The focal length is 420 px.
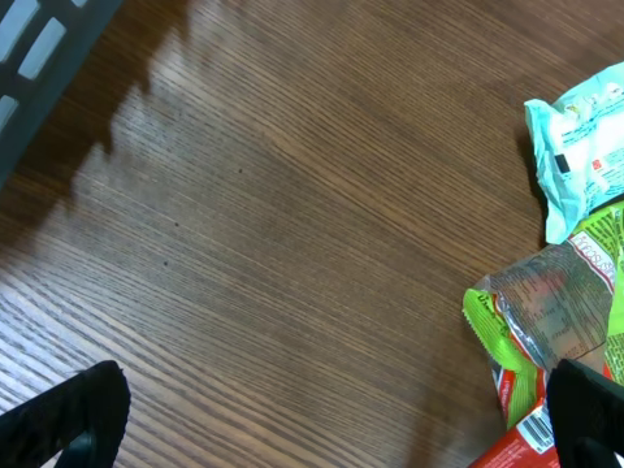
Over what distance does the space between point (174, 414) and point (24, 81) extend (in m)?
0.18

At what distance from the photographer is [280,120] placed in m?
0.24

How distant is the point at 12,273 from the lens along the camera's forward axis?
0.23 meters

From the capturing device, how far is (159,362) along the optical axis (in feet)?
0.78

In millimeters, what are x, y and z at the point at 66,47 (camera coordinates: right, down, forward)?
(-113, -86, 202)

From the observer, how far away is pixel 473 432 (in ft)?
0.81

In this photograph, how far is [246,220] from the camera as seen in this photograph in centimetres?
23.9

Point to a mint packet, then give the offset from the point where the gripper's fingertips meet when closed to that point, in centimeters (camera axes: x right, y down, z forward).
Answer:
[620,137], offset (16.4, -8.7, 12.4)

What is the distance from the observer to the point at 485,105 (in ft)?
0.81

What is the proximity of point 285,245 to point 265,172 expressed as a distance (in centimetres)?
4.2

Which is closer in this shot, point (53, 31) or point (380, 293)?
point (53, 31)

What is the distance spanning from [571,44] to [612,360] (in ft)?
0.63

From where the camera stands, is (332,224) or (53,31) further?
(332,224)

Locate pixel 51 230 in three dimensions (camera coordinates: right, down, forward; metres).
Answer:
(-0.139, -0.002, 0.234)

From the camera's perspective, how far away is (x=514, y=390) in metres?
0.22

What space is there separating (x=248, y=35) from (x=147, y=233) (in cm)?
12.3

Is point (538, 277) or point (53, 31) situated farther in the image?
point (538, 277)

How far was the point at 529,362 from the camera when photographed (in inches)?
8.14
